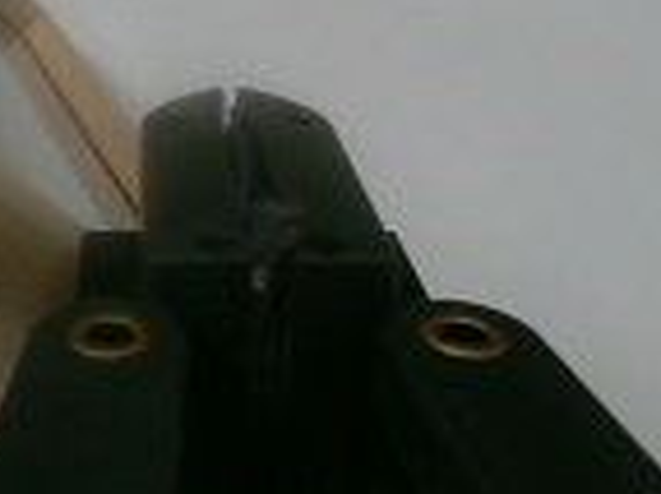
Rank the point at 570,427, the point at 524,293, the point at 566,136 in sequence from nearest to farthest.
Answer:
1. the point at 570,427
2. the point at 524,293
3. the point at 566,136

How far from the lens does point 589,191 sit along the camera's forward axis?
0.709ft

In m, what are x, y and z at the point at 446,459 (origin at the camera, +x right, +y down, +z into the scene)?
(0.007, 0.013, 0.066)

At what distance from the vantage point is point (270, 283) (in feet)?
0.258

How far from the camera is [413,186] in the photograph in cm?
21.4

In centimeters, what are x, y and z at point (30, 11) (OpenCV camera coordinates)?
(-6.8, -5.4, 21.9)

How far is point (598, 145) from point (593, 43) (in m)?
0.030

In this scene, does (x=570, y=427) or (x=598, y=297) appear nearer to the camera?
(x=570, y=427)

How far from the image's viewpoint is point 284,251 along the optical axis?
79mm

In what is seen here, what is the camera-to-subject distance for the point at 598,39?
9.43 inches

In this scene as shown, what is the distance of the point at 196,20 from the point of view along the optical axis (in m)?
0.237

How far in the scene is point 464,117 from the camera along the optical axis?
0.225 metres

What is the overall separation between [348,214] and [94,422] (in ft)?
0.099

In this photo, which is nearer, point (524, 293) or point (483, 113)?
point (524, 293)

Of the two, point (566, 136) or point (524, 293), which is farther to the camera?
point (566, 136)

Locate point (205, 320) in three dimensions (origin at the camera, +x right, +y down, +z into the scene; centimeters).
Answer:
(-1.0, 0.6, 7.8)

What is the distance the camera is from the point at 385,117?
0.224m

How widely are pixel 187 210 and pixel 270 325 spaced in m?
0.012

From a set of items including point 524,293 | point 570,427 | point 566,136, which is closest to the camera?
point 570,427

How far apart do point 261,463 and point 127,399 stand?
0.070ft

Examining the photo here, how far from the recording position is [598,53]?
237 millimetres
